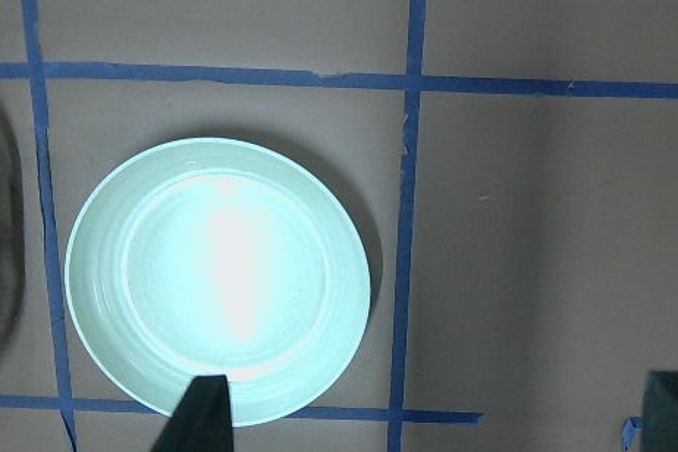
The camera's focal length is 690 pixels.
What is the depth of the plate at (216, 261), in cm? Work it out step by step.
Physical size: about 19.6 cm
Opposite edges: (68, 255), (369, 304)
Size in the image = sqrt((369 - 68)^2 + (304 - 255)^2) = 305 px
Depth = focal length * physical size / size in the image = 690 * 19.6 / 305 = 44.3 cm
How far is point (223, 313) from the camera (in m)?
0.47
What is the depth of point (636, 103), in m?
0.44
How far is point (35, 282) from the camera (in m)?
0.47
